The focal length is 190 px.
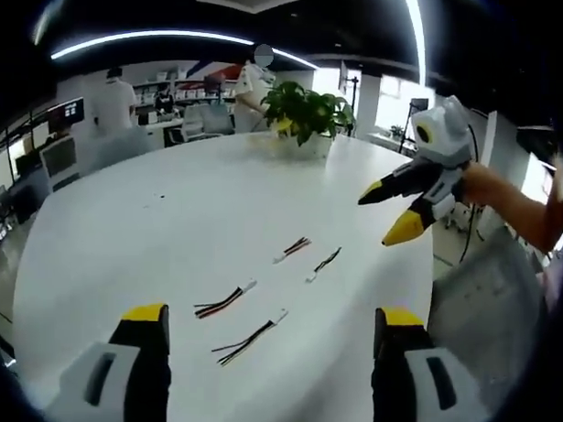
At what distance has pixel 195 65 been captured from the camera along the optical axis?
3738 mm

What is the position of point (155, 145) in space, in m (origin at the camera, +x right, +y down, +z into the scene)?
(-1.993, -1.073, 2.464)

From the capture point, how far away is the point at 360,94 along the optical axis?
4.29m

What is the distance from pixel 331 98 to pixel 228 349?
0.78 metres

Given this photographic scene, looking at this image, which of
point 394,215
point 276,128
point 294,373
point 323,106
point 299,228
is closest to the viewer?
point 294,373

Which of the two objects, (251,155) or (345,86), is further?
(345,86)

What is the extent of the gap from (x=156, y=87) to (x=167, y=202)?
5164mm

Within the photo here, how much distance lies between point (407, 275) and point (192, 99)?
5545 millimetres

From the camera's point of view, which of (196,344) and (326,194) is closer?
(196,344)

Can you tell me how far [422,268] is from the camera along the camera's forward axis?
0.28 meters

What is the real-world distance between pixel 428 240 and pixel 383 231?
0.14 metres

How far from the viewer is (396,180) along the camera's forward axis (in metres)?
0.24

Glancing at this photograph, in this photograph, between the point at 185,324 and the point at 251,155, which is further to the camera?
the point at 251,155

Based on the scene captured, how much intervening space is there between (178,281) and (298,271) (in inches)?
6.85

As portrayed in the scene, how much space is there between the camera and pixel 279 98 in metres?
0.66

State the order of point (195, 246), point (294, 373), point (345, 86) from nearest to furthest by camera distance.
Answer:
point (294, 373), point (195, 246), point (345, 86)

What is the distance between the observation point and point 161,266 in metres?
0.24

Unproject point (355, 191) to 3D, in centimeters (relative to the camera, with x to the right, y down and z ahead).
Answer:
(22.2, -5.9, 54.7)

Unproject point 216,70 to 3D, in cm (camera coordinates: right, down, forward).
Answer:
(-178.7, -397.8, 416.4)

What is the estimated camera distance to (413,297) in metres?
0.23

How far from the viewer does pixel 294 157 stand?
2.501 feet

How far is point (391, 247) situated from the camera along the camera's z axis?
336 mm

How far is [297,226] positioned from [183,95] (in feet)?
17.50
